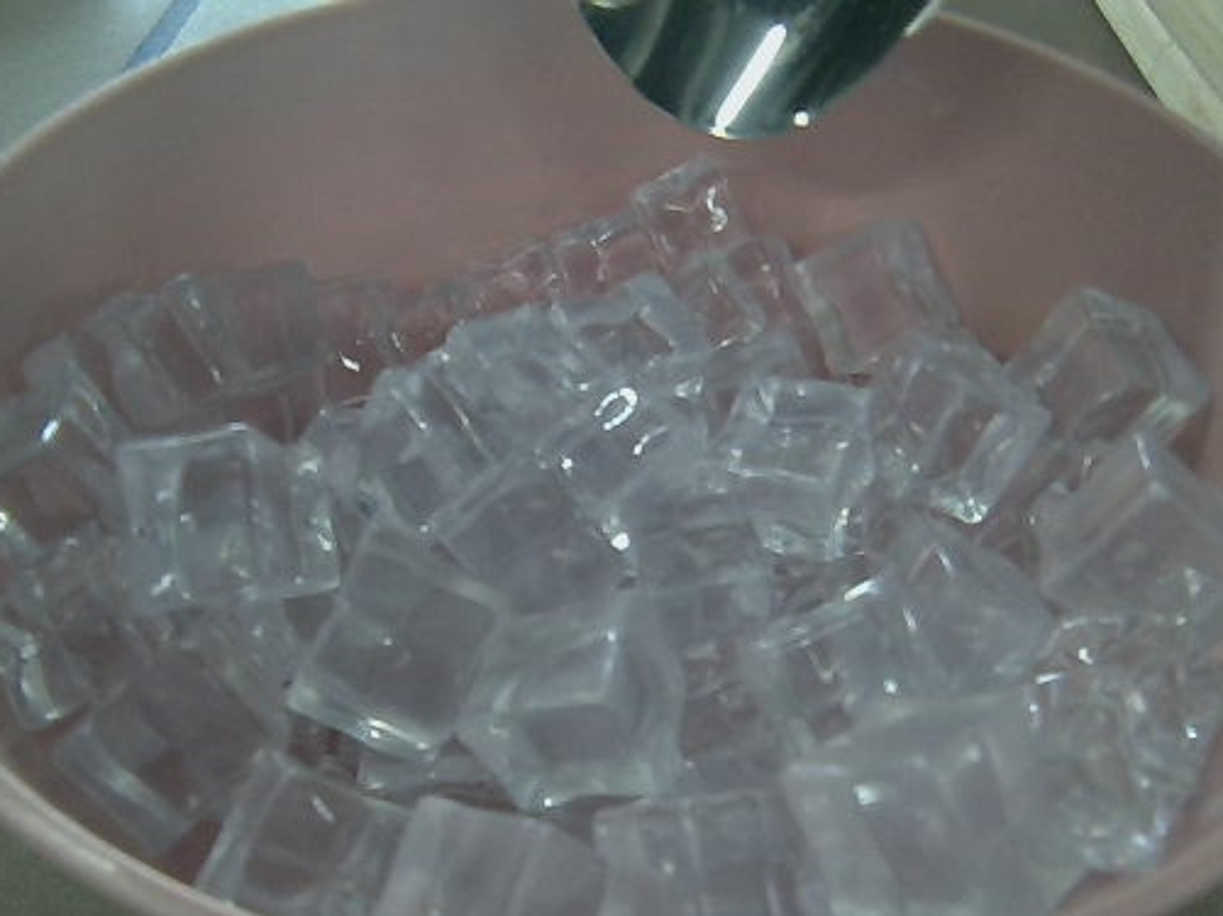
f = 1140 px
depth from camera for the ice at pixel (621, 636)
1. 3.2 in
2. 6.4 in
2
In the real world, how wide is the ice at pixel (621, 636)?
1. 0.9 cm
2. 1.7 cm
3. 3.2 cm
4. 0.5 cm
3
